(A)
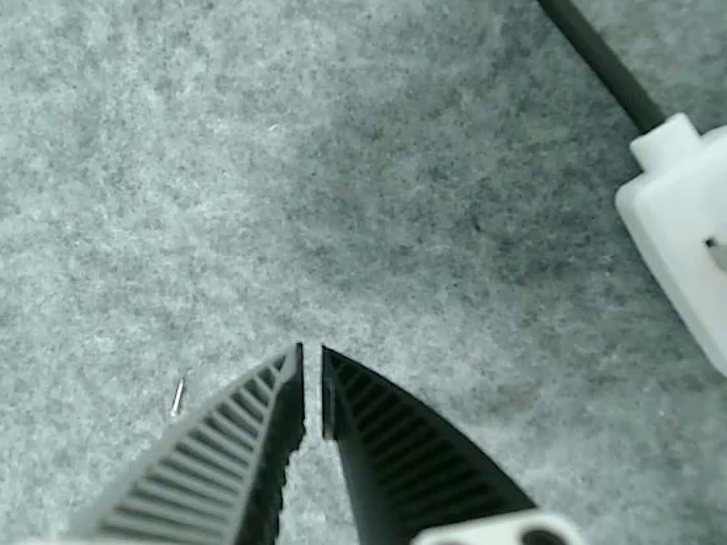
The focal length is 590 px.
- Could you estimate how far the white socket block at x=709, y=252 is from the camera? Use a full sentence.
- The distance between the lens and the white socket block at x=709, y=252 is 110 millimeters.
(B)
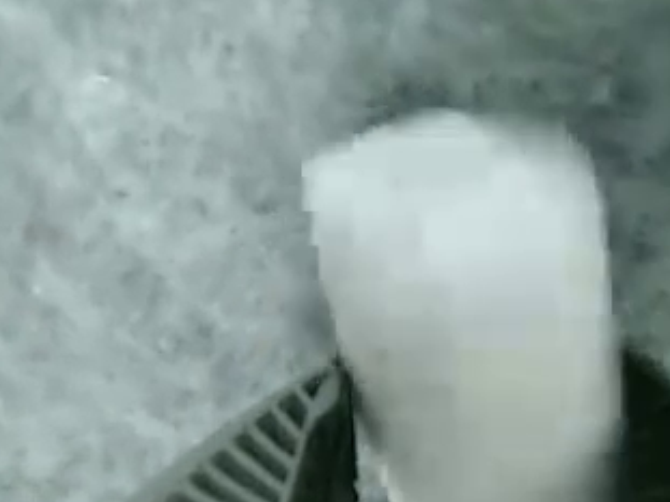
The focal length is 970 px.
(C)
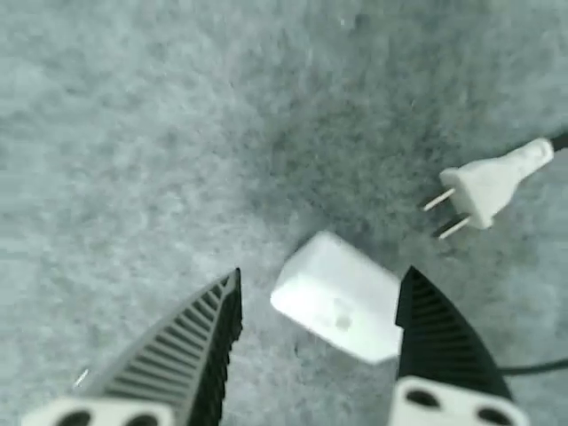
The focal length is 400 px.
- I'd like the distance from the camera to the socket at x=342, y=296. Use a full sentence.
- The socket at x=342, y=296 is at a depth of 134 millimeters.
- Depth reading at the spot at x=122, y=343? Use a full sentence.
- The range from the camera to the spot at x=122, y=343 is 162 millimeters.
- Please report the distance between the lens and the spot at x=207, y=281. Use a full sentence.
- In camera coordinates, the spot at x=207, y=281 has a depth of 157 millimeters.
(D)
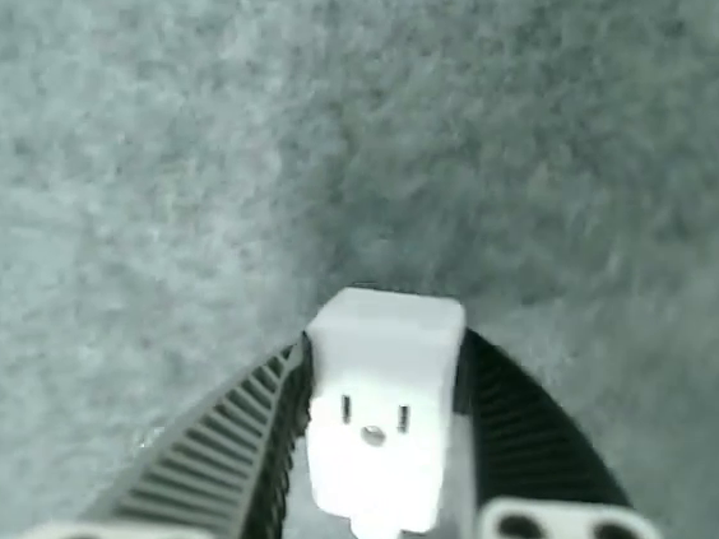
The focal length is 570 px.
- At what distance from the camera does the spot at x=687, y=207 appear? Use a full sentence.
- From the viewpoint of this photo, the spot at x=687, y=207 is 124 millimeters away.
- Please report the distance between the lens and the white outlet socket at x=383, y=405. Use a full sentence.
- The camera sees the white outlet socket at x=383, y=405 at a depth of 115 millimeters.
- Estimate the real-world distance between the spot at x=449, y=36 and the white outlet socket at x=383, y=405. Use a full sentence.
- The segment joining the spot at x=449, y=36 and the white outlet socket at x=383, y=405 has a length of 75 millimeters.
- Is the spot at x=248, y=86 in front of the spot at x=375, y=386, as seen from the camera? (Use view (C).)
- Yes.
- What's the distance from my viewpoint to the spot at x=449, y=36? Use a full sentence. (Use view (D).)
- The range from the camera to the spot at x=449, y=36 is 113 millimeters.
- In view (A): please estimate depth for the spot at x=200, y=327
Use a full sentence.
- The range from the camera to the spot at x=200, y=327 is 151 millimeters.
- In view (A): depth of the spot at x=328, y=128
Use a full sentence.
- Looking through the camera, the spot at x=328, y=128 is about 137 millimeters away.
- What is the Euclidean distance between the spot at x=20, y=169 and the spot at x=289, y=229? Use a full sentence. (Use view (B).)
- Measured point to point, the spot at x=20, y=169 and the spot at x=289, y=229 are 32 millimeters apart.
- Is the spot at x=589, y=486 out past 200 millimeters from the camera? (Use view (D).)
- No.
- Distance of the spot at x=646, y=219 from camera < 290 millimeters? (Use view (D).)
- Yes.
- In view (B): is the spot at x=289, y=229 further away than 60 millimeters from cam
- Yes.
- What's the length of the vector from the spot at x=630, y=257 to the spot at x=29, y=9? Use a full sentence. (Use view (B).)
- The spot at x=29, y=9 lies at a distance from the spot at x=630, y=257 of about 77 millimeters.
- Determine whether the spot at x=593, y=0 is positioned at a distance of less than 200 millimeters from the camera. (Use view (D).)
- Yes.
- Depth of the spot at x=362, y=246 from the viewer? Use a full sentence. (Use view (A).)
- The distance from the camera to the spot at x=362, y=246 is 141 millimeters.
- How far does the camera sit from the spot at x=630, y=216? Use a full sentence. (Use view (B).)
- The estimated depth of the spot at x=630, y=216 from the camera is 119 millimeters.
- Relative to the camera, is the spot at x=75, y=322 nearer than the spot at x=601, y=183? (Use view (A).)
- No.
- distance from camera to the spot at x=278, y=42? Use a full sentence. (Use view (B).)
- The distance from the camera to the spot at x=278, y=42 is 113 millimeters.
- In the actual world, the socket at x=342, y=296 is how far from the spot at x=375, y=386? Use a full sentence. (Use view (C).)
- The actual distance between the socket at x=342, y=296 and the spot at x=375, y=386 is close to 61 millimeters.
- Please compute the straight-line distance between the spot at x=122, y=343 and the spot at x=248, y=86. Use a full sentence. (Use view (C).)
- A straight line from the spot at x=122, y=343 to the spot at x=248, y=86 would be 112 millimeters long.
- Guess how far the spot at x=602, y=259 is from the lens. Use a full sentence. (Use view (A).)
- From where the picture was taken, the spot at x=602, y=259 is about 133 millimeters away.
